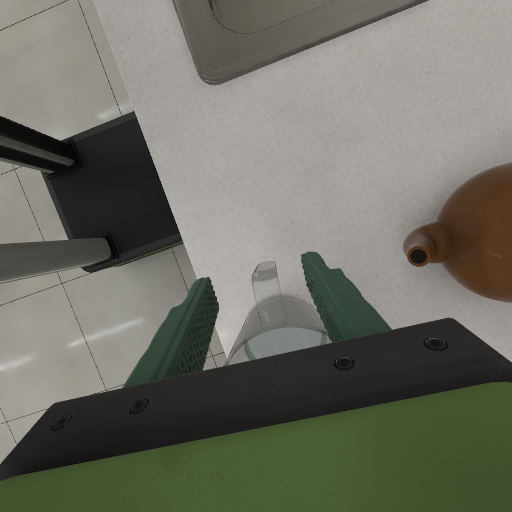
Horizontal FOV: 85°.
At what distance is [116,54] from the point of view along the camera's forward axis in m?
0.340

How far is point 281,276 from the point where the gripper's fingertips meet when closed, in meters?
0.176

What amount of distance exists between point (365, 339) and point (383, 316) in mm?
323

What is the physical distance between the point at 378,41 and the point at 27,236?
1.581 meters

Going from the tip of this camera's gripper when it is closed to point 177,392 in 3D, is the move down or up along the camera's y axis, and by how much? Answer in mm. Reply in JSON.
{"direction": "down", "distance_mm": 17}

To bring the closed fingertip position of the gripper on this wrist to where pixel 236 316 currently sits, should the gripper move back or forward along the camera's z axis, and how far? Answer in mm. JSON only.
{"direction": "forward", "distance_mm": 182}

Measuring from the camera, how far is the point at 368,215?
1.133ft

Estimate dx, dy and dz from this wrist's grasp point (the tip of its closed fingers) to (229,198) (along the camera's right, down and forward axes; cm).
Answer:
(-3.5, -9.0, 16.6)

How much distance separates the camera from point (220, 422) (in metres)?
0.057

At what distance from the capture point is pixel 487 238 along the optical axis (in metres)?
0.242

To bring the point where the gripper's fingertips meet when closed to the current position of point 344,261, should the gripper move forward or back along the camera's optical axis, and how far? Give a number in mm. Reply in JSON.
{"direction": "forward", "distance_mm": 167}

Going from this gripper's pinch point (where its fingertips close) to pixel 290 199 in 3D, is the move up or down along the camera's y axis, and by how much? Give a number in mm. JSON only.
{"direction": "up", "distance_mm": 88}

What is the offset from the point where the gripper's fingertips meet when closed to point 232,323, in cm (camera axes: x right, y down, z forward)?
(-3.3, 7.2, 18.3)

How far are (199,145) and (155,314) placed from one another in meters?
1.138

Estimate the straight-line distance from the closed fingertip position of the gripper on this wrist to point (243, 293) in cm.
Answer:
18.2

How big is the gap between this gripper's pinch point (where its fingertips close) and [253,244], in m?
0.174

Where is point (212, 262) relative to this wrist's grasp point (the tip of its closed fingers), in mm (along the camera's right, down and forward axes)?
(-58, -9, 176)

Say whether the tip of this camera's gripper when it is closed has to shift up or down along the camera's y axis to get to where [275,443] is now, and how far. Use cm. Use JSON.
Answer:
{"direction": "down", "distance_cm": 1.6}

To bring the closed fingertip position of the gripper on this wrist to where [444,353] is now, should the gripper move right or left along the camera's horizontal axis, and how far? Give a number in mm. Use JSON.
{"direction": "right", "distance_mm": 38}

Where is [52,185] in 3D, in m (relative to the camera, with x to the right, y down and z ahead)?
(-0.738, -0.256, 1.010)
